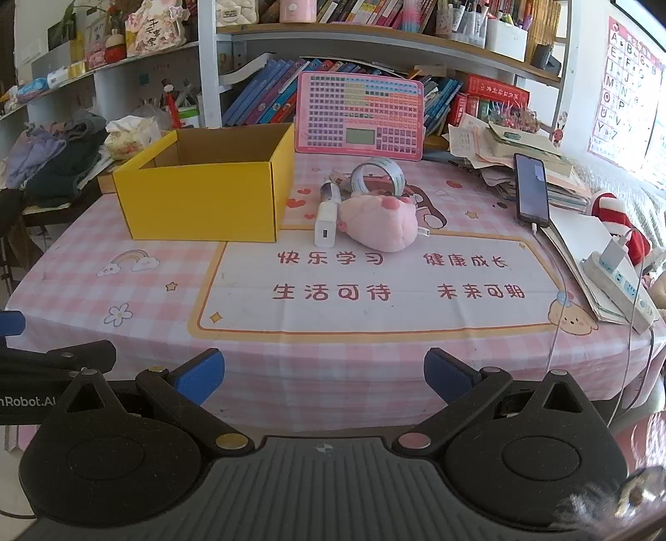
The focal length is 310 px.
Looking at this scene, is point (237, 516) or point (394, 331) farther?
point (394, 331)

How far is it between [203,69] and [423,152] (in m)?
0.600

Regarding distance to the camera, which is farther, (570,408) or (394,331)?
(394,331)

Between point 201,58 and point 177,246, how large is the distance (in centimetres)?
51.6

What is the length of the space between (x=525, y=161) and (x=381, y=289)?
0.467m

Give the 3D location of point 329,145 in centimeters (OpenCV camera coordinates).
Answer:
(1.8, -32.0, 70.9)

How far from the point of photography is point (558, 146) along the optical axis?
639mm

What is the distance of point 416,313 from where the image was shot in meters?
0.338

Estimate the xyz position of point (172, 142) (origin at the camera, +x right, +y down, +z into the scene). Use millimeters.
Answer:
(-285, -259, 509)

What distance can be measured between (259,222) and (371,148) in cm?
43.7

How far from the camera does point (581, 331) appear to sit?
1.023 ft

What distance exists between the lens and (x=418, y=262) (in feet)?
1.340

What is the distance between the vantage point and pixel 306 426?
0.360 m

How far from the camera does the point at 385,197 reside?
0.373 m

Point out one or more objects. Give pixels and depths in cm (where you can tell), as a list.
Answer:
- open yellow cardboard box [200, 200]: 38.8 cm
- power strip [620, 283]
- phone [531, 189]: 50.4 cm
- white charger block [325, 227]: 40.6 cm
- pink plush toy [381, 223]: 37.7 cm
- pink keyboard toy [360, 117]: 68.7 cm

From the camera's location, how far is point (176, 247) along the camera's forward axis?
0.418 metres

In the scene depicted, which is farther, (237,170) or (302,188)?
(302,188)

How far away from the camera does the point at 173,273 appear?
0.374 metres
